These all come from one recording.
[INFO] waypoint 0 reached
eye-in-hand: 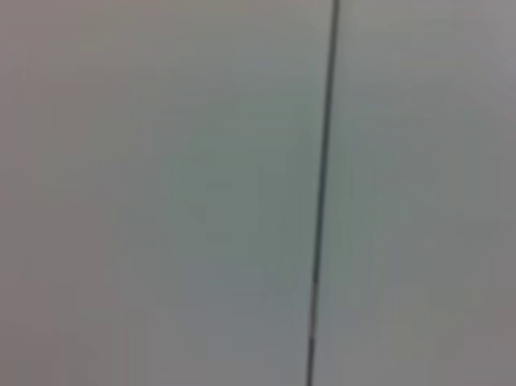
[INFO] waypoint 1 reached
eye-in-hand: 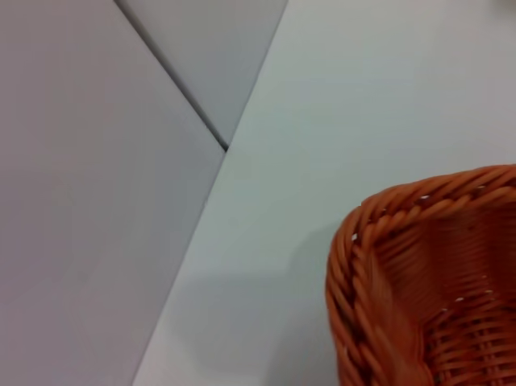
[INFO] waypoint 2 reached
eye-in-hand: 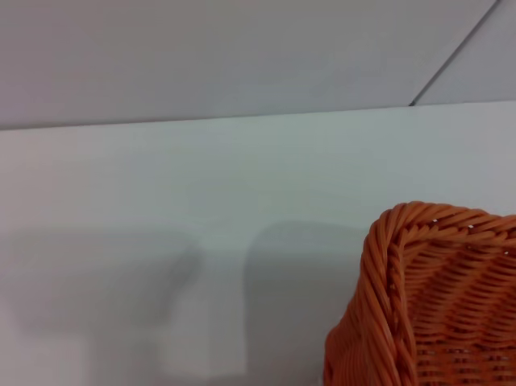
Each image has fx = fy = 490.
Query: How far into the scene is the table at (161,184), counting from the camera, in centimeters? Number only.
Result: 29.7
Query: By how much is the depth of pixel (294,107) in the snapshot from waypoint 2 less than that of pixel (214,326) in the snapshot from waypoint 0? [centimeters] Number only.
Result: 5.5
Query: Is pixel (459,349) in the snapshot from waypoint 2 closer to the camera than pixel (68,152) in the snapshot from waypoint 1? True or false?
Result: false
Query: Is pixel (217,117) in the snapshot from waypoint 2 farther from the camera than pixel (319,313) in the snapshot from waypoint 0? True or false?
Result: false
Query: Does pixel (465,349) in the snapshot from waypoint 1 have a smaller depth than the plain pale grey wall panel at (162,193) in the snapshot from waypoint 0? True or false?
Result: true
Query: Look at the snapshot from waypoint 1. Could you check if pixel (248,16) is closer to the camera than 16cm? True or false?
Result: false
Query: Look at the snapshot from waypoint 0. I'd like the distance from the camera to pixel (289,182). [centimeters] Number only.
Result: 41.9
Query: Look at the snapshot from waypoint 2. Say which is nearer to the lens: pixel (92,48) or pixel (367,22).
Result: pixel (92,48)
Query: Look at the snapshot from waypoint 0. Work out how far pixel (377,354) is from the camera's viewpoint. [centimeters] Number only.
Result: 40.7
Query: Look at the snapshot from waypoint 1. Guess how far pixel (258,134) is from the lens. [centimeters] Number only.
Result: 32.1
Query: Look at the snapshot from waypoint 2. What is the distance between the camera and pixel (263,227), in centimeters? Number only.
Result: 30.0
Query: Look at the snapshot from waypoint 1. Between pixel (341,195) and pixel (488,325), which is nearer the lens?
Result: pixel (488,325)
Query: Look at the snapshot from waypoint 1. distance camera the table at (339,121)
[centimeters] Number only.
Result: 30.7
